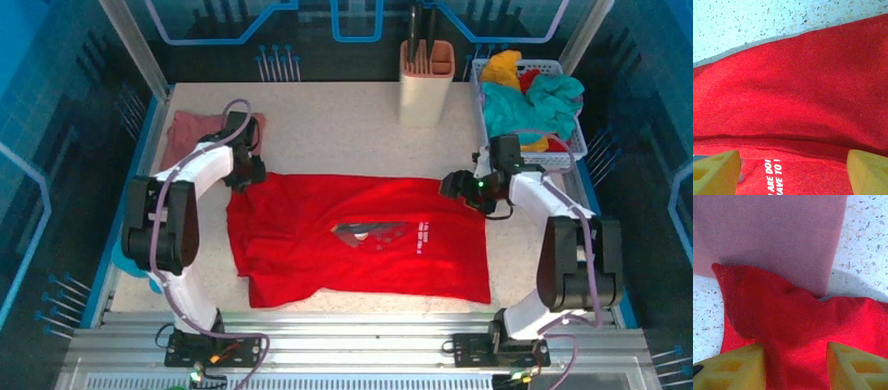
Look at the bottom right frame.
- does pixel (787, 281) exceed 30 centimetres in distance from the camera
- no
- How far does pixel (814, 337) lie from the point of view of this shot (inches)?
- about 4.5 inches
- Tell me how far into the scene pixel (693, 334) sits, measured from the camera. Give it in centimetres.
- about 13.8 centimetres
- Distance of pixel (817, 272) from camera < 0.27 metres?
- yes
